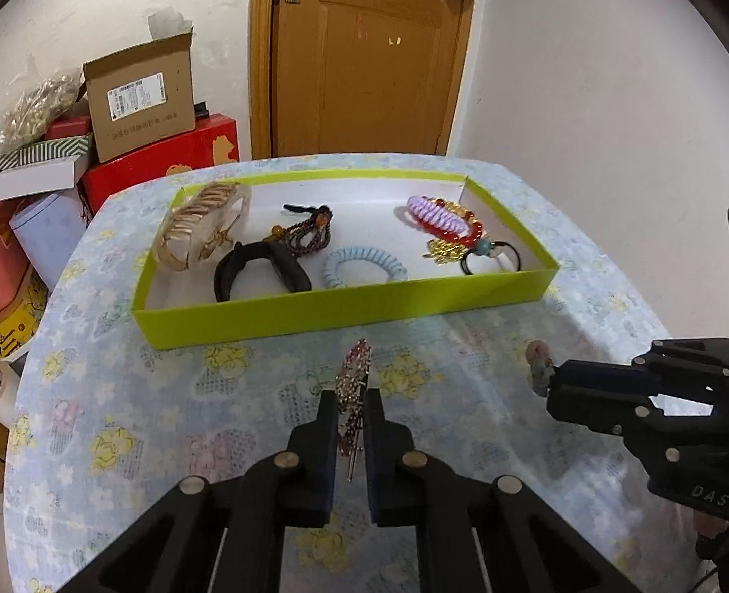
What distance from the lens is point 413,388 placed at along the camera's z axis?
15.2cm

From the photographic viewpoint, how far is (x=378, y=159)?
1.246ft

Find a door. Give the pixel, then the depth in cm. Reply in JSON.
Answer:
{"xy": [363, 63], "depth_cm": 81.0}

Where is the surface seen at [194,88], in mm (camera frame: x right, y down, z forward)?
(-442, -571, 599)

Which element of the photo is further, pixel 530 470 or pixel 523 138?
pixel 523 138

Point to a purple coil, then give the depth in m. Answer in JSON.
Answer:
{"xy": [434, 217], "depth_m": 0.247}

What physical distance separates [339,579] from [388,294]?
139 mm

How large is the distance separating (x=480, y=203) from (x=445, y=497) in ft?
0.91

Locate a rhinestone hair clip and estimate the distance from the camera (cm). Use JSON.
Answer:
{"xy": [353, 370], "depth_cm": 14.8}

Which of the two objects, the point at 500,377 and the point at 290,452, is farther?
the point at 500,377

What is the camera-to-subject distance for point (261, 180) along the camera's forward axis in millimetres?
245

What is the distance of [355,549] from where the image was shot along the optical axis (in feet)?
0.31

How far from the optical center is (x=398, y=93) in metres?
0.97

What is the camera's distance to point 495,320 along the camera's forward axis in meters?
0.19

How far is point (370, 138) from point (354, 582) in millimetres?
1189

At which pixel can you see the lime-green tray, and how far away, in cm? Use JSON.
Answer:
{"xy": [343, 315], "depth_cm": 16.7}

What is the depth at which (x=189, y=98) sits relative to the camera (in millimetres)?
510

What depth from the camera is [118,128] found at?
43.0 centimetres

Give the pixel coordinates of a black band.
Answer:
[263, 270]

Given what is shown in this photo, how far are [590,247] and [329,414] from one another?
370 millimetres

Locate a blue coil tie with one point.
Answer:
[363, 267]

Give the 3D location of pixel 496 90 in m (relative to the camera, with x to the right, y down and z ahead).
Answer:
(0.584, -0.909, 1.045)

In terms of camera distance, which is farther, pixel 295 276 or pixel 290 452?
pixel 295 276
